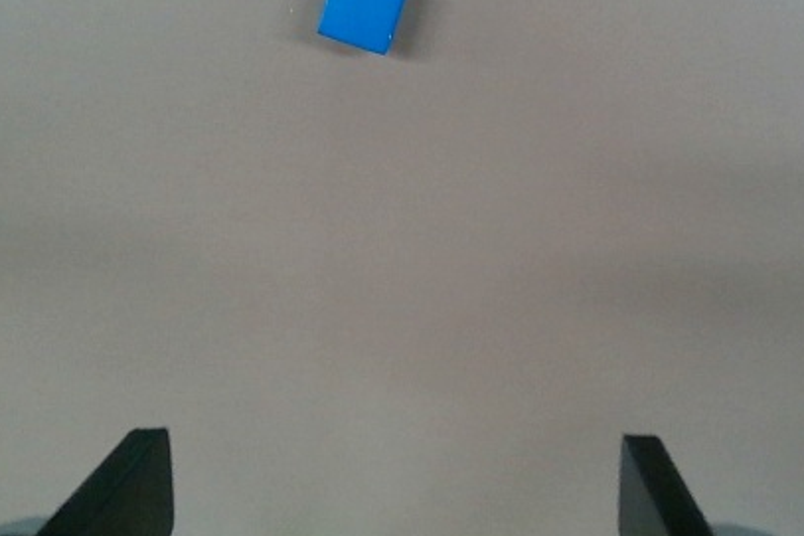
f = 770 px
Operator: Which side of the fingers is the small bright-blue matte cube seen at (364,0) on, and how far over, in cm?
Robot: The TCP must translate sideways to align with the small bright-blue matte cube seen at (364,0), by 4.7 cm to the left.
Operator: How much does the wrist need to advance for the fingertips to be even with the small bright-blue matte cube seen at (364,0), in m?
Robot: The fingertips would come level with the small bright-blue matte cube seen at (364,0) after a forward move of 0.371 m.
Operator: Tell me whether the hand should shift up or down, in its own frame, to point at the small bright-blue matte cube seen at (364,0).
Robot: To aim directly at the small bright-blue matte cube seen at (364,0), the end effector must shift, in its own frame, up.
